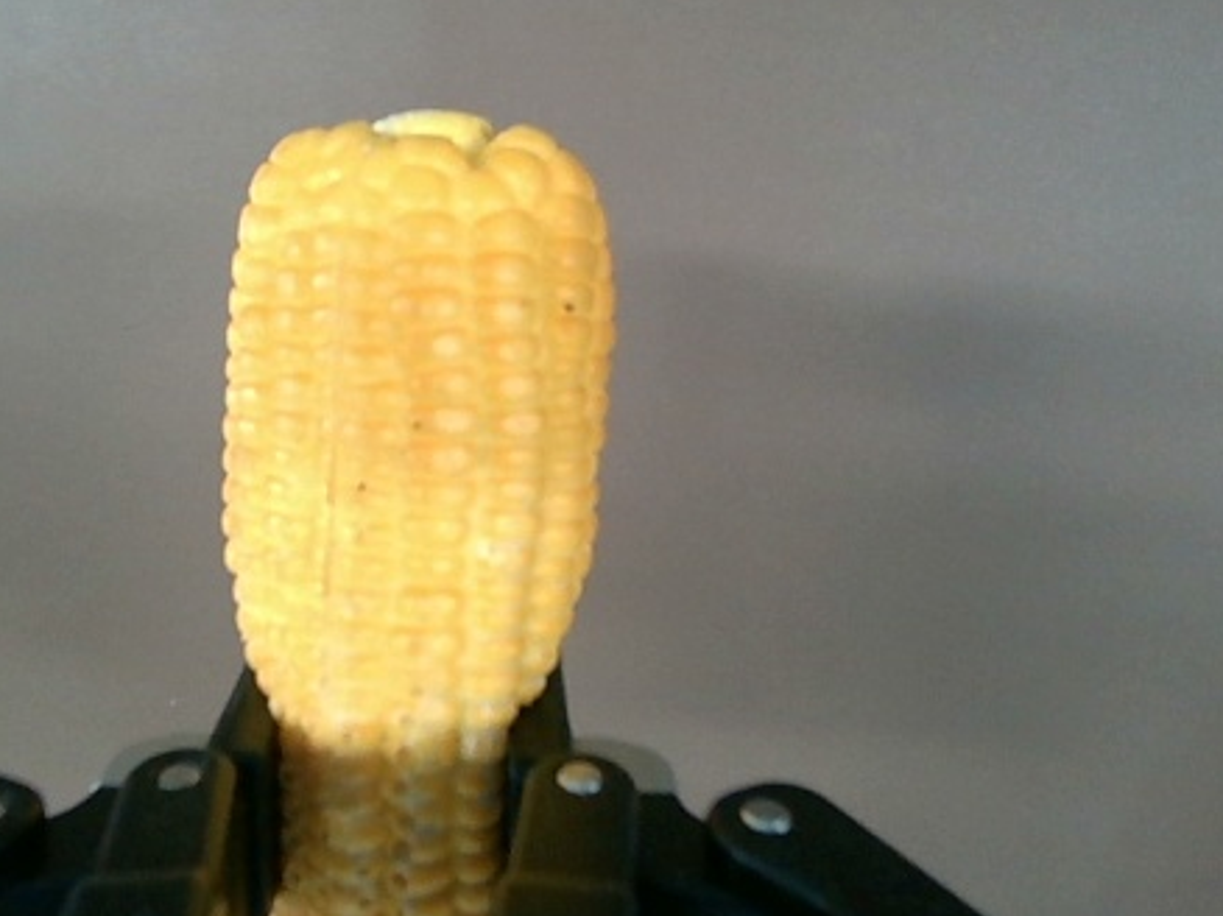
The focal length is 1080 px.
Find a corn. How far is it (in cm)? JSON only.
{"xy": [425, 277], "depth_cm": 12.4}
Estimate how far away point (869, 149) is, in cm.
37.6
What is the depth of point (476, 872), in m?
0.127
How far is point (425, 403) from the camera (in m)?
0.124
